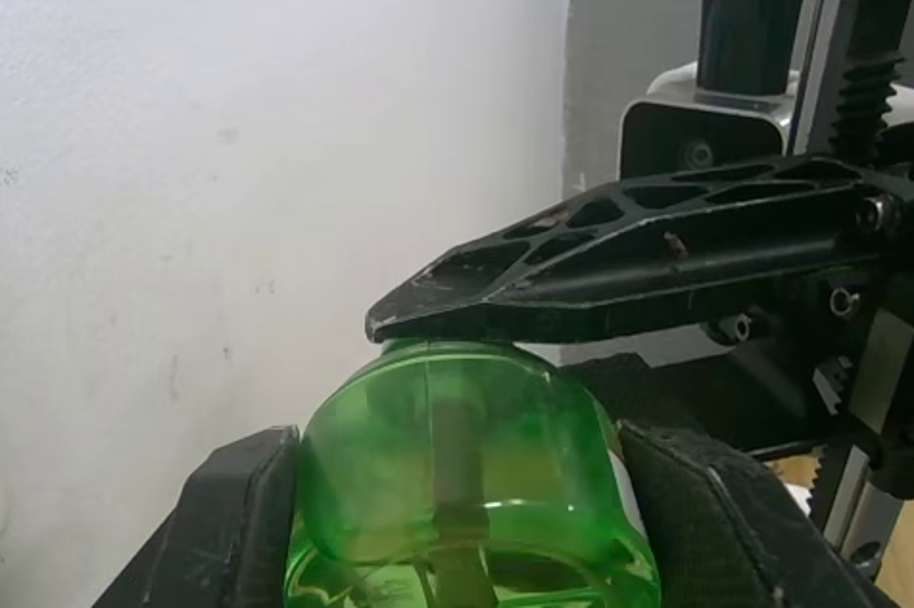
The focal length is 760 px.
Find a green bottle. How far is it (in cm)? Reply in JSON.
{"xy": [471, 572], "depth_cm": 7.8}
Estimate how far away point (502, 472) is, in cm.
8.0
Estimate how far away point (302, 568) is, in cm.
8.2
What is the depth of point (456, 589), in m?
0.08
